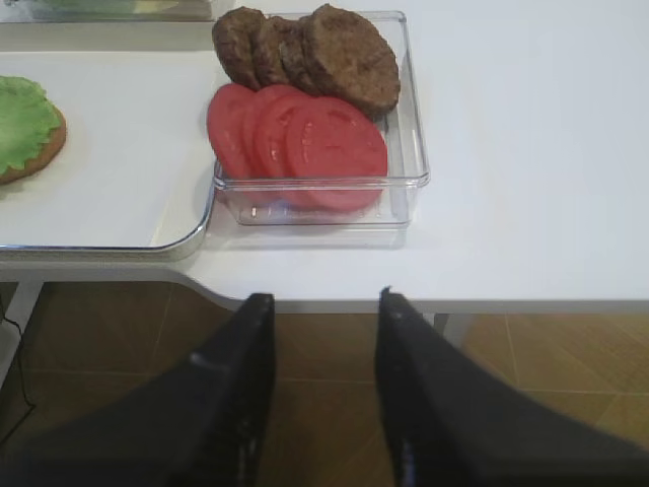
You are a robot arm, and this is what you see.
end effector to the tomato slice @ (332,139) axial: 9.2 in
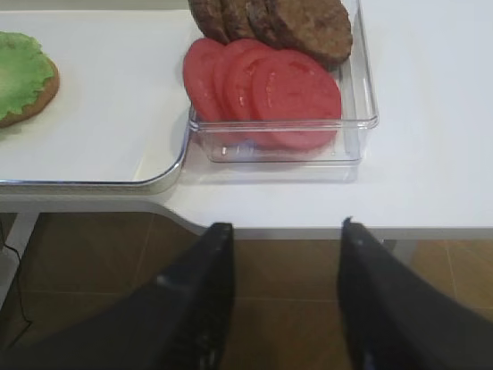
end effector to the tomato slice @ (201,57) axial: 9.1 in
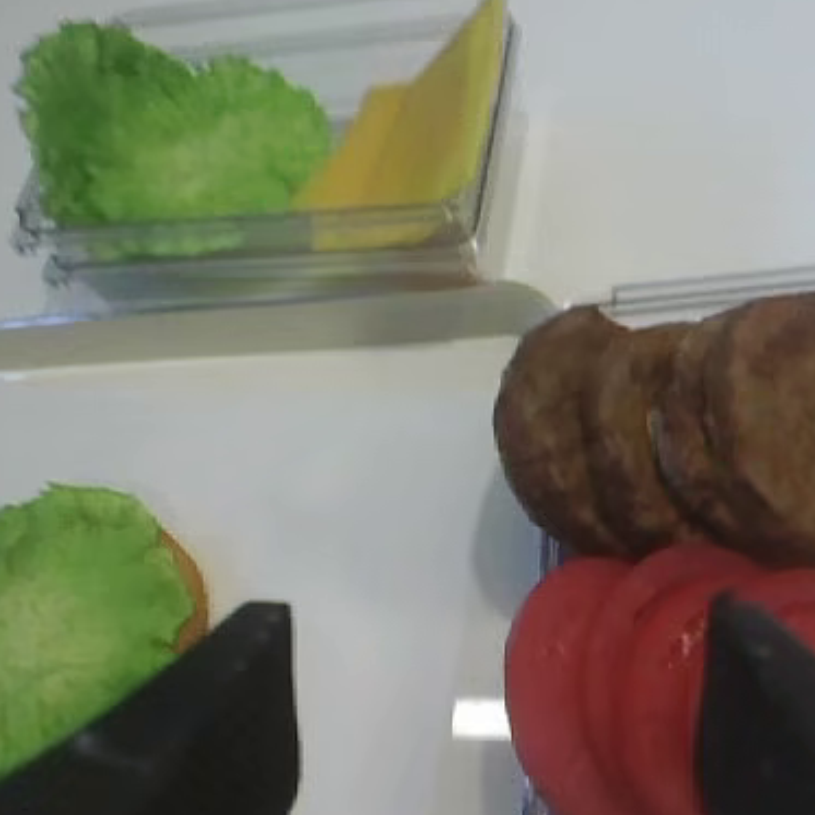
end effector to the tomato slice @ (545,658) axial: 6.2 in
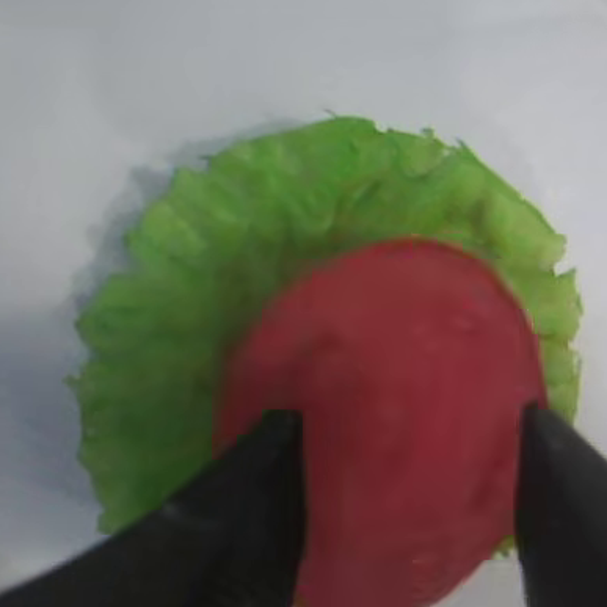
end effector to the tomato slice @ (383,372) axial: 0.5 in
